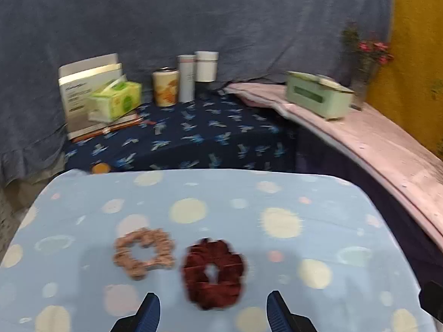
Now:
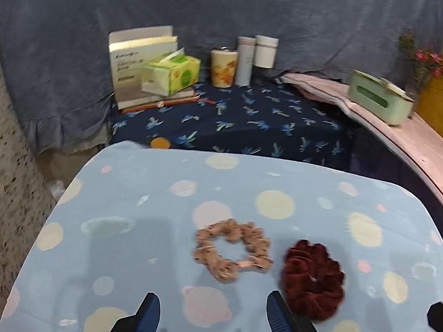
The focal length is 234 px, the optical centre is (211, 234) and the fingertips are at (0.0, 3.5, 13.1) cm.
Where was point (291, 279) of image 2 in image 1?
[186, 272]
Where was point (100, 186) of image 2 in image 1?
[50, 211]
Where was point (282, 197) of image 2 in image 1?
[195, 203]
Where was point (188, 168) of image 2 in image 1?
[119, 188]
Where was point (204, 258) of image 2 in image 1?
[120, 261]
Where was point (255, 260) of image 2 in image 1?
[158, 258]
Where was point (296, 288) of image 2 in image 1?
[191, 279]
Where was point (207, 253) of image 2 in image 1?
[121, 257]
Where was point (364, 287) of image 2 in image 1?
[274, 275]
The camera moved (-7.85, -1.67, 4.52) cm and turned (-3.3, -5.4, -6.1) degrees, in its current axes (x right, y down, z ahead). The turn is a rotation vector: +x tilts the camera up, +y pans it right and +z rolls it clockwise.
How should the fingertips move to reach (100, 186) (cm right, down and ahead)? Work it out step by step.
Match in image 1: (50, 211)
Lens distortion: too large to triangulate
Depth ≈ 30.9 cm
Right of the camera ≈ -16.2 cm
Down from the camera ≈ -7.0 cm
Offset = (right, down, depth) − fingertips = (-16.2, -7.0, 30.9) − (0.0, 3.5, 13.1) = (-16.2, -10.5, 17.8) cm
Between the fingers? no
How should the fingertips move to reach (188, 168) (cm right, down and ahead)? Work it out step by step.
Match in image 1: (119, 188)
Lens distortion: too large to triangulate
Depth ≈ 33.3 cm
Right of the camera ≈ -3.5 cm
Down from the camera ≈ -9.7 cm
Offset = (right, down, depth) − fingertips = (-3.5, -9.7, 33.3) − (0.0, 3.5, 13.1) = (-3.5, -13.2, 20.2) cm
Between the fingers? no
